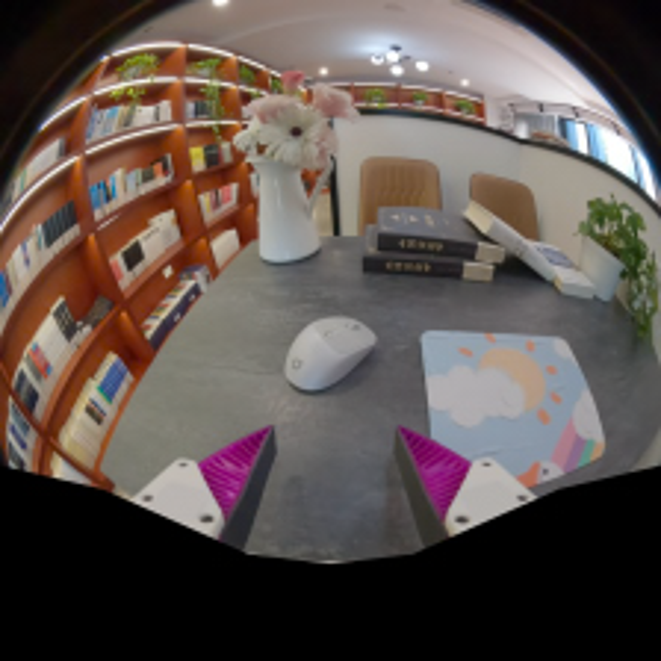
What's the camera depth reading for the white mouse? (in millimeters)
approx. 251 millimeters
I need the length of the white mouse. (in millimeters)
approx. 96 millimeters
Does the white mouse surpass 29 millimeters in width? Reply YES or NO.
YES
